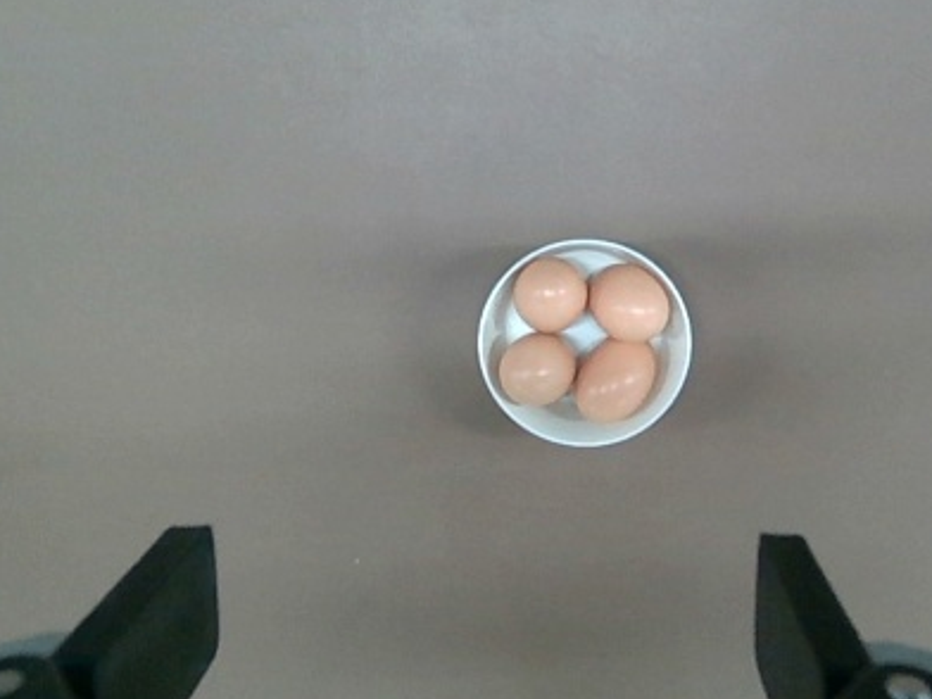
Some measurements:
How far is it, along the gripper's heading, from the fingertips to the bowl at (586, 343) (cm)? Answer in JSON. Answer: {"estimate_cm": 37.5}
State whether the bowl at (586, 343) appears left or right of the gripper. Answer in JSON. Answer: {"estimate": "right"}
